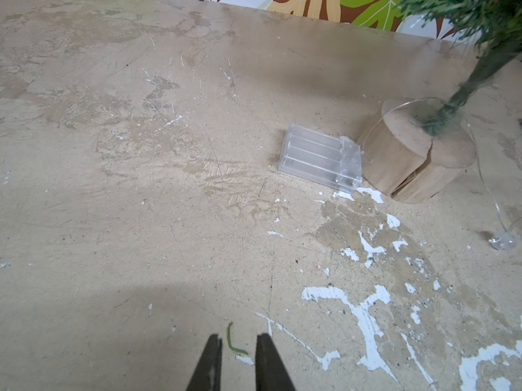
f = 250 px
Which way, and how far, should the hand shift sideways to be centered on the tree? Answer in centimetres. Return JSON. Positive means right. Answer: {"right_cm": 17.4}
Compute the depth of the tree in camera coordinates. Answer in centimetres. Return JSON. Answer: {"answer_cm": 15.6}
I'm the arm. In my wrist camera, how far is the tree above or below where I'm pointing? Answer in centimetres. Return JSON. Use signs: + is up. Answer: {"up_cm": 11.6}
